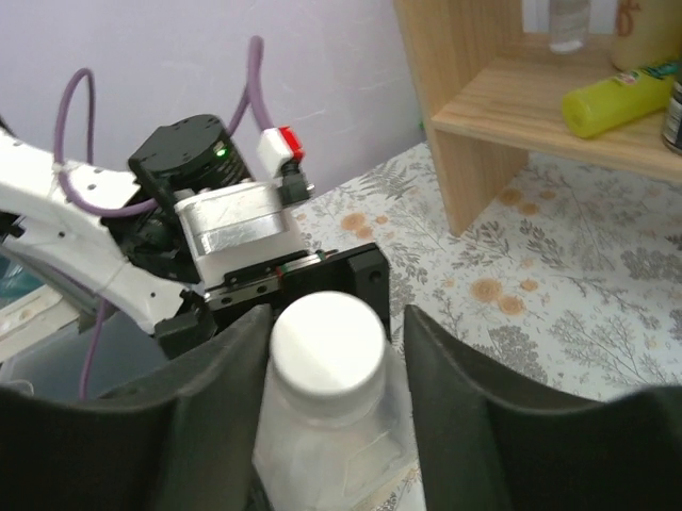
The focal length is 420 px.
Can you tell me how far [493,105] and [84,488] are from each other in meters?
0.51

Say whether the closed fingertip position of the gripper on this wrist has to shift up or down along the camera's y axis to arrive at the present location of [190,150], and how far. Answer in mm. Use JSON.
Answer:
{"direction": "up", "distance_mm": 84}

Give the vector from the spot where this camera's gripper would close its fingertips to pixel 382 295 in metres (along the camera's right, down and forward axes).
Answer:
(0.025, 0.001, 0.092)

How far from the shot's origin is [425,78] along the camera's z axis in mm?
464

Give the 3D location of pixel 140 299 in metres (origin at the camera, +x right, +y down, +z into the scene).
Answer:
(-0.244, 0.048, 0.505)

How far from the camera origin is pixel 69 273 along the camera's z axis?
1.564ft

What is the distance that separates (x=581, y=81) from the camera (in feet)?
1.45

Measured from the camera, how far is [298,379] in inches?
5.12

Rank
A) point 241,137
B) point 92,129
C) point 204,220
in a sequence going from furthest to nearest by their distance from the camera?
point 241,137
point 92,129
point 204,220

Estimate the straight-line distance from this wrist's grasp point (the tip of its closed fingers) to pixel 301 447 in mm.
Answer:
53

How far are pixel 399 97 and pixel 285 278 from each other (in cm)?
67.6

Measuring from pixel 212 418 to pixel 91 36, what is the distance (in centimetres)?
70.2

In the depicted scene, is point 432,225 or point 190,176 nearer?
point 190,176

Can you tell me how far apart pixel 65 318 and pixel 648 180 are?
3.509 ft

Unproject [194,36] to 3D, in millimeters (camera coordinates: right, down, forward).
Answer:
(-223, -340, 631)

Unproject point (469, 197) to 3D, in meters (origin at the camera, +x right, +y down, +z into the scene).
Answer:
(0.190, -0.093, 0.621)

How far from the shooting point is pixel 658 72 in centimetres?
35.9

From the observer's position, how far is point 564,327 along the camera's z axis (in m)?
0.50

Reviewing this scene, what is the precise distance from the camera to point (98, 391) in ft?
2.33

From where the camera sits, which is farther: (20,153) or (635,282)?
(635,282)

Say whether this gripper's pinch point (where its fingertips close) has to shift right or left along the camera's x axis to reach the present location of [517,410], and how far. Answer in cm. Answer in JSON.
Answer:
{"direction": "right", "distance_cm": 2.4}

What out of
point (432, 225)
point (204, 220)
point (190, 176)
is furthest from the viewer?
point (432, 225)

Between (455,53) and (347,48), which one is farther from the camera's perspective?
(347,48)

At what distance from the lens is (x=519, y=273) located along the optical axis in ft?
1.86

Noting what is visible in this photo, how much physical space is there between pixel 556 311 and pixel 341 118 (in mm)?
507

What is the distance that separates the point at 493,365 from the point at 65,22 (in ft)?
2.37

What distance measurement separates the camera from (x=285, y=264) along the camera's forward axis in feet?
0.78
